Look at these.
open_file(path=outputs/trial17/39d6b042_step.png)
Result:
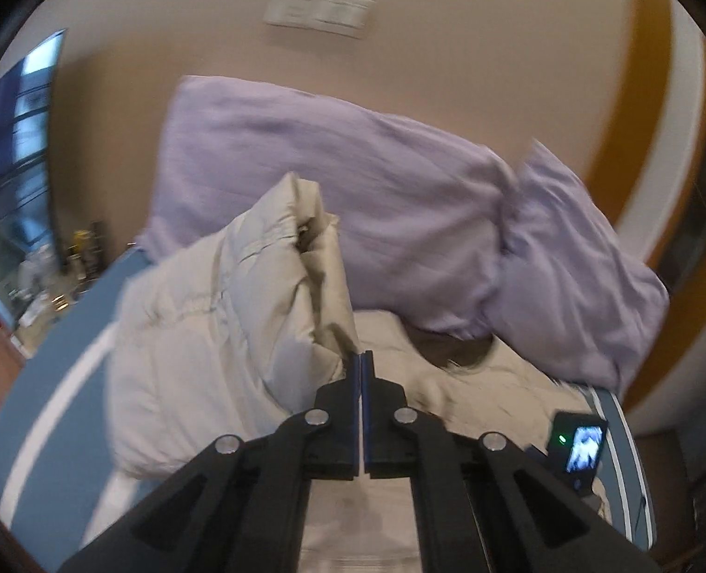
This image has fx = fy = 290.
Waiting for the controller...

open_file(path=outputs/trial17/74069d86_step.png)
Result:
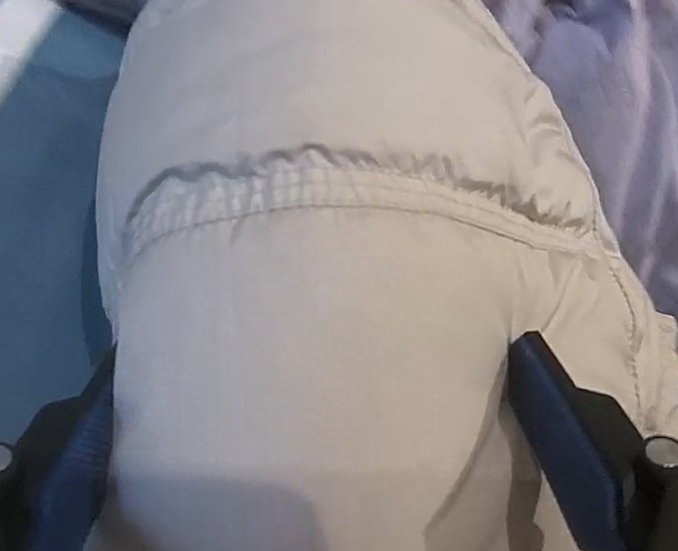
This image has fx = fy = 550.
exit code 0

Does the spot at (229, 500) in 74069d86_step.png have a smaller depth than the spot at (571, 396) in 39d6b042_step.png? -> Yes.
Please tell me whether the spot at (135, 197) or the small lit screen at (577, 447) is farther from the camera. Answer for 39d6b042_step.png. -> The spot at (135, 197).
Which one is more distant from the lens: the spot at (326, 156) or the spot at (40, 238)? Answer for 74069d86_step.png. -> The spot at (40, 238).
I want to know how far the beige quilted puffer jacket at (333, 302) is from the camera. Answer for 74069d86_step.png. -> Around 100 mm.
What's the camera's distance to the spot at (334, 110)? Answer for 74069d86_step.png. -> Around 107 mm.
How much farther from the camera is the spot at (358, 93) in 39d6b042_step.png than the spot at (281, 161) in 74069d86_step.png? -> 302 mm.
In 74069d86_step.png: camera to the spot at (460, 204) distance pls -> Around 116 mm.
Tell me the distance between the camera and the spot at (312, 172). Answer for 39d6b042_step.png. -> Around 365 mm.
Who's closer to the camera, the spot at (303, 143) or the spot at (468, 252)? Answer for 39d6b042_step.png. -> The spot at (303, 143).
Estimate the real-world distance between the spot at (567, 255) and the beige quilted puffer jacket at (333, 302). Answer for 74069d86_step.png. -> Around 70 mm.
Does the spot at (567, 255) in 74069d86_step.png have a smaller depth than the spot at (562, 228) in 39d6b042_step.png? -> Yes.
